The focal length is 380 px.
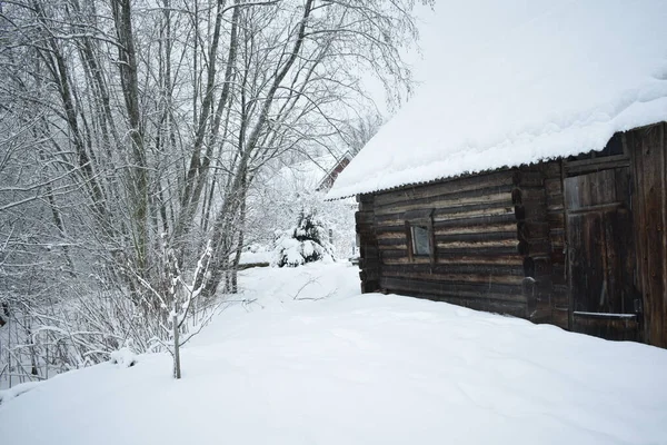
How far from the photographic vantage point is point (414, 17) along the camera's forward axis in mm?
9078

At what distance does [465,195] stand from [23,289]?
823 centimetres

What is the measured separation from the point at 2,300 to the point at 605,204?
9.07m

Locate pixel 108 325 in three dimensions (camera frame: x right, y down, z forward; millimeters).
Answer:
(-3290, 1503, 5512)

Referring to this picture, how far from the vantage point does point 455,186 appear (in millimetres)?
6809

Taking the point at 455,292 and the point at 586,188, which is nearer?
the point at 586,188

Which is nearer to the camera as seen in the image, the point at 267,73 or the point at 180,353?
the point at 180,353

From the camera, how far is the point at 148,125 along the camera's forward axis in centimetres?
926

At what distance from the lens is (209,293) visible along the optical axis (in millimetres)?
8828

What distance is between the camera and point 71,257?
7.19 metres

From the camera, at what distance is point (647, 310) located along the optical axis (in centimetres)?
472

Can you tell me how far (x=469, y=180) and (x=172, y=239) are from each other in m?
5.25

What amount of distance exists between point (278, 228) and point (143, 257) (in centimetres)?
1072

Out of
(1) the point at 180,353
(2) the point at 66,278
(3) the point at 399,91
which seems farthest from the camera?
(3) the point at 399,91

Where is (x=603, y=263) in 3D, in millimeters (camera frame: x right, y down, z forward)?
(3728, 561, 5215)

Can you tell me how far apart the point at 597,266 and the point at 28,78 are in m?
11.8

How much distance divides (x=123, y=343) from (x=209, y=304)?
1795 millimetres

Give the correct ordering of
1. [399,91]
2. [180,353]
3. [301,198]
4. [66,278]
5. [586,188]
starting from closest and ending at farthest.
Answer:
[180,353] < [586,188] < [66,278] < [399,91] < [301,198]

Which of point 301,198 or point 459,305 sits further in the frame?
point 301,198

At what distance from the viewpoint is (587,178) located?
208 inches

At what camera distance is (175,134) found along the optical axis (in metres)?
9.28

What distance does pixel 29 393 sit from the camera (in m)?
3.43

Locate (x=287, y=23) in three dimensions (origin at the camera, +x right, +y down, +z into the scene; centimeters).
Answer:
(-122, -523, 994)
